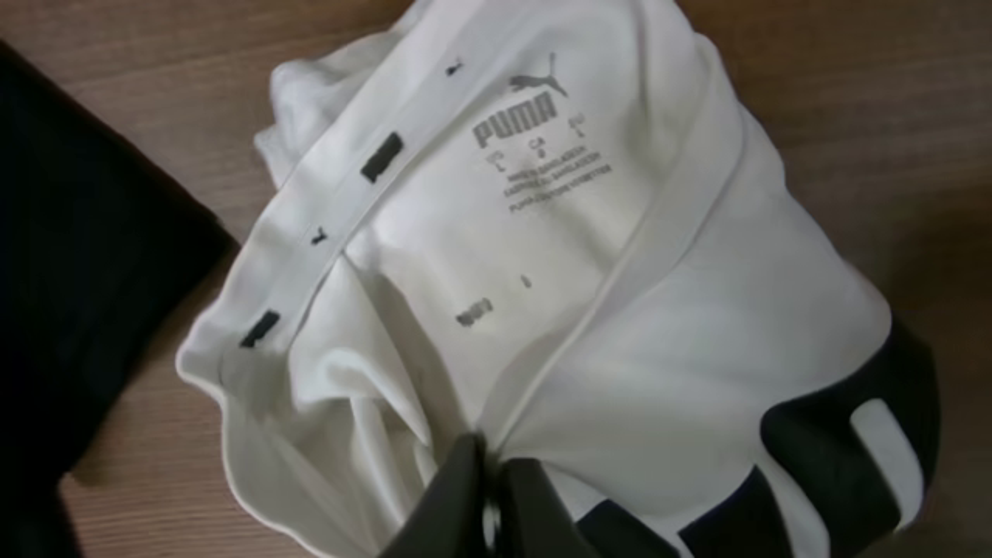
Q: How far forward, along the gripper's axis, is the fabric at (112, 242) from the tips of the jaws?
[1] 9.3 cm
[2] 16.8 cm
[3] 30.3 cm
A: [1]
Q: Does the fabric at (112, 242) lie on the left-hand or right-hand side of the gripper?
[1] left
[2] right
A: [1]
